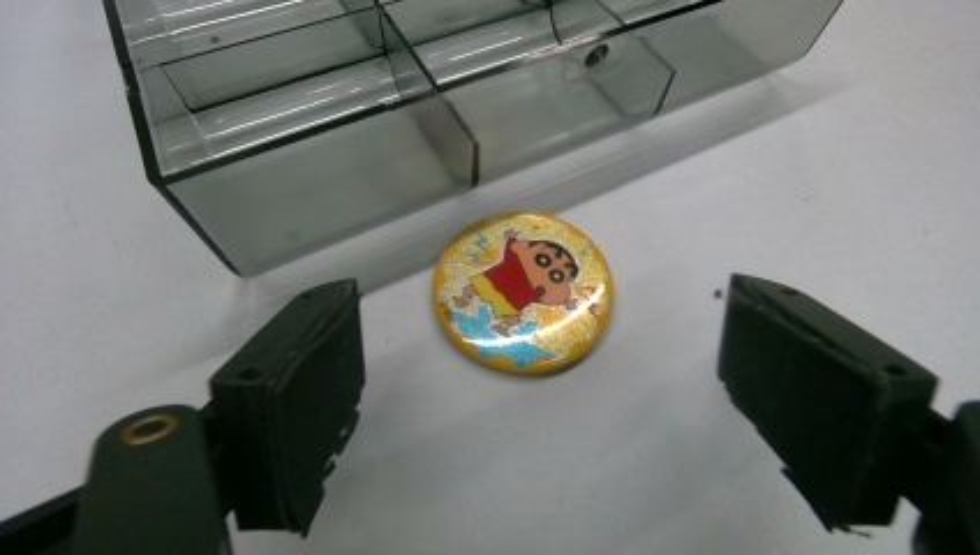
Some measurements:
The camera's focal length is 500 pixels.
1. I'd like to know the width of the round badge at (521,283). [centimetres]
4.4
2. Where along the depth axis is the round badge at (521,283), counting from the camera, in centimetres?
12.3
